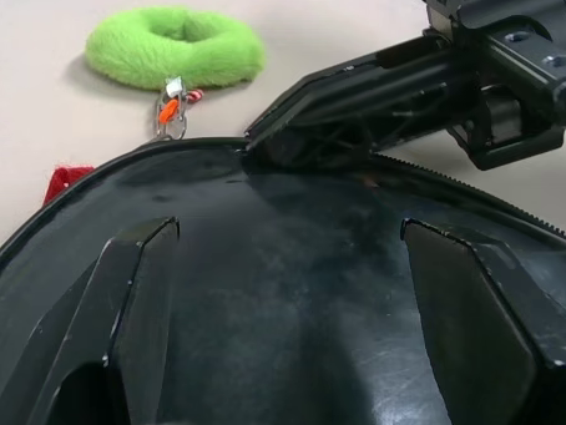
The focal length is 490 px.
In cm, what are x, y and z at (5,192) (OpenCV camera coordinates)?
(-9.9, -0.7, 16.8)

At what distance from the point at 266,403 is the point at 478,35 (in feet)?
0.370

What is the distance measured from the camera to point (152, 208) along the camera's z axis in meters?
0.153

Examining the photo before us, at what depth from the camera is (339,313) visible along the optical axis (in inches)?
5.47

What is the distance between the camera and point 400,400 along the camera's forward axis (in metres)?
0.121

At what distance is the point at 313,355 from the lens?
0.128m

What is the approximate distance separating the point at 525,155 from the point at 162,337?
4.87 inches

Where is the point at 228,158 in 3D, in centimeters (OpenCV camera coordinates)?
(-1.9, -1.9, 17.4)

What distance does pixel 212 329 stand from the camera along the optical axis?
12.6cm

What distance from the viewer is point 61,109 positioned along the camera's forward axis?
0.209 meters

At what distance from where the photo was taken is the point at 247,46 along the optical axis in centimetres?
22.0

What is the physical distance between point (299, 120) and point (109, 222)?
6.7 centimetres

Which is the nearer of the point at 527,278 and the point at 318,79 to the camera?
the point at 527,278

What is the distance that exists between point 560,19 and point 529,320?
0.102 m

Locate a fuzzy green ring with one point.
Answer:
(175, 46)

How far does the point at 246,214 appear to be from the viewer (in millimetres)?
159

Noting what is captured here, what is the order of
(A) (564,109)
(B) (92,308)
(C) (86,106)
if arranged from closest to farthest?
(B) (92,308) < (A) (564,109) < (C) (86,106)

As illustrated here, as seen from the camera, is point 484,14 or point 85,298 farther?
point 484,14
